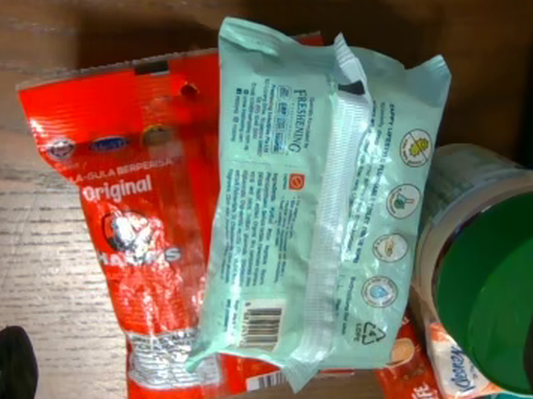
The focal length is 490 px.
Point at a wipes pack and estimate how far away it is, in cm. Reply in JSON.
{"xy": [330, 115], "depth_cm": 16.2}
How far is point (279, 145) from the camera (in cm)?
16.3
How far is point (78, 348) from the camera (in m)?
0.234
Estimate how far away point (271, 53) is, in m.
0.159
